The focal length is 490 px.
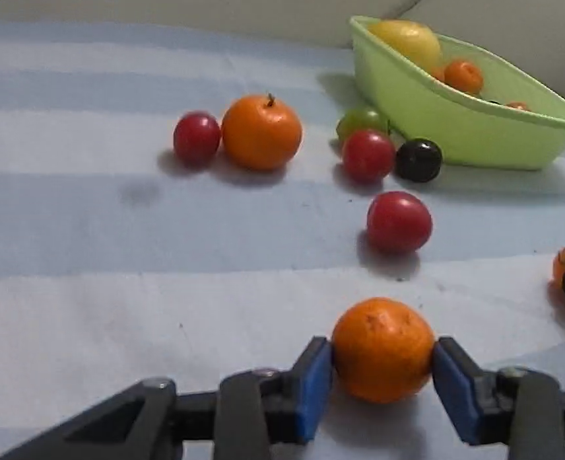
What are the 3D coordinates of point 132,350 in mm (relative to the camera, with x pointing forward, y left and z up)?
(159, 53, -40)

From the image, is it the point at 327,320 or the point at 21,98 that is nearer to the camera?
the point at 327,320

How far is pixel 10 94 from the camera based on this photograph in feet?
0.85

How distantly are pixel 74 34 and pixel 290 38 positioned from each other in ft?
0.71

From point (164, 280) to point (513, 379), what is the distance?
0.13m

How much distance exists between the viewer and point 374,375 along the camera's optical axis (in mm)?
137

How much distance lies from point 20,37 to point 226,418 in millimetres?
369

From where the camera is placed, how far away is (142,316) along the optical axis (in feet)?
0.56

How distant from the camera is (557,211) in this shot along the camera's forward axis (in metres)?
0.31

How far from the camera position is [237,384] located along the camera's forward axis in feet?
0.32

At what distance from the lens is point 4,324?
0.15 m

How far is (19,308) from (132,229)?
0.201 feet

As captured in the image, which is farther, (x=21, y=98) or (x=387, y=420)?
(x=21, y=98)

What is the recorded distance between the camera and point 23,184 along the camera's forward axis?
0.20 metres

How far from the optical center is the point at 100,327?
162 millimetres

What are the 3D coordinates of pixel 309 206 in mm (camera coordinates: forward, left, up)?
(242, -13, 12)

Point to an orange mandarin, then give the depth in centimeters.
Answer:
(382,350), 13.6 centimeters

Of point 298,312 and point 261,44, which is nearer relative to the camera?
point 298,312

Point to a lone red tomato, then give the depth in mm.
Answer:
(398, 221), 215 mm
